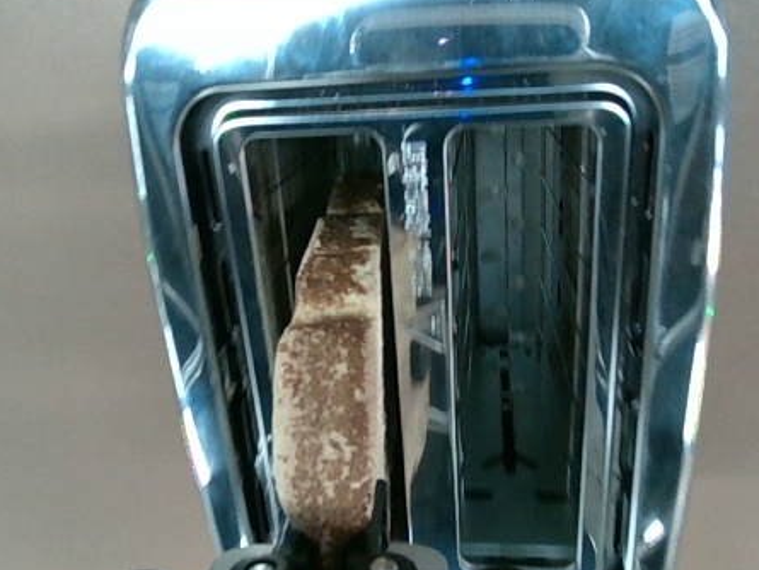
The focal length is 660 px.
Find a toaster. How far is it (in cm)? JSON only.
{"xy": [492, 46], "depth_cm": 15.0}
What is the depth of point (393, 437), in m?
0.18
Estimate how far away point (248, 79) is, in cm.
16.0
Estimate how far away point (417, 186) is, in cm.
16.6
